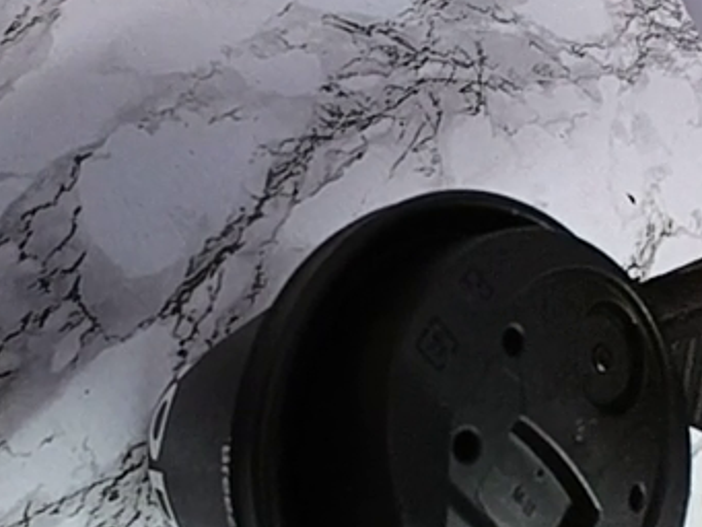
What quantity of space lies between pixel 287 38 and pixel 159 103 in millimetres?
56

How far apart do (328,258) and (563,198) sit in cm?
22.5

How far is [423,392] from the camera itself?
83 millimetres

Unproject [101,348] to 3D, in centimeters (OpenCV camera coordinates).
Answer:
(-6.8, 2.2, 18.1)

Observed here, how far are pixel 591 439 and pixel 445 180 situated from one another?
0.567ft

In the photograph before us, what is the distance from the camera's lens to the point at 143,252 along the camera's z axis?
0.633ft

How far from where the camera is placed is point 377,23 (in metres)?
0.261

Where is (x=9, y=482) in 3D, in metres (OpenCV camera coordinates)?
(-0.089, 0.055, 0.159)

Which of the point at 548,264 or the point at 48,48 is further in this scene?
the point at 48,48

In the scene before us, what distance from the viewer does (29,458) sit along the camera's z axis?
0.535 feet

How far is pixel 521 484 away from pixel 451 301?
0.087ft

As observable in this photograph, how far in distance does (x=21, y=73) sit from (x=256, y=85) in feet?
0.251

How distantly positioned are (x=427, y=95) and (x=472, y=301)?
190 millimetres

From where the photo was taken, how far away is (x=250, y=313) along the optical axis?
0.206 meters

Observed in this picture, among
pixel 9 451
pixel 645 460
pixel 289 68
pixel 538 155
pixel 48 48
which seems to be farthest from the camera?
pixel 538 155

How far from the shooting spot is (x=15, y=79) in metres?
0.183

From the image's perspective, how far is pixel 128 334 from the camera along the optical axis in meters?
0.186

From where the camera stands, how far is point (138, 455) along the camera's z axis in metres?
0.179

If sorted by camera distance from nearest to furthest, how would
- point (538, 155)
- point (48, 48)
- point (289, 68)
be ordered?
point (48, 48) < point (289, 68) < point (538, 155)

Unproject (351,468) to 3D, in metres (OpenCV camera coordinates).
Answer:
(0.000, 0.025, 0.082)

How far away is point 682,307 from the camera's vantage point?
136mm

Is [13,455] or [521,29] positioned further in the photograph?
[521,29]

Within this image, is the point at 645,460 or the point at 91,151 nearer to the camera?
the point at 645,460
